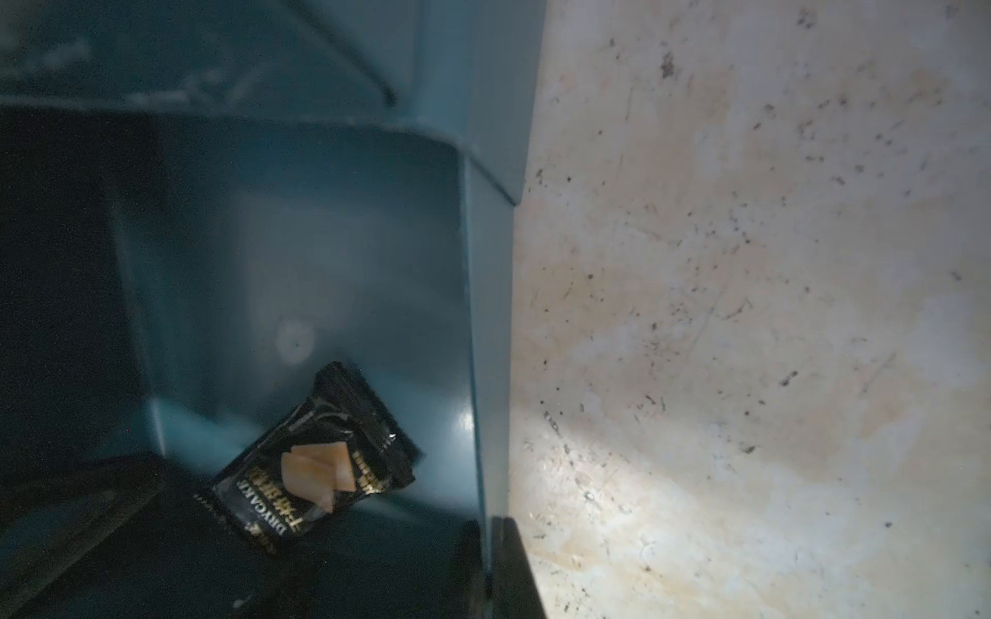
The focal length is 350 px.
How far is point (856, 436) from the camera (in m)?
0.104
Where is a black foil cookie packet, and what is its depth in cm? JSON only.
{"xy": [335, 454], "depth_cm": 13.7}
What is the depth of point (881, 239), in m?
0.094
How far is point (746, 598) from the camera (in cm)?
12.1
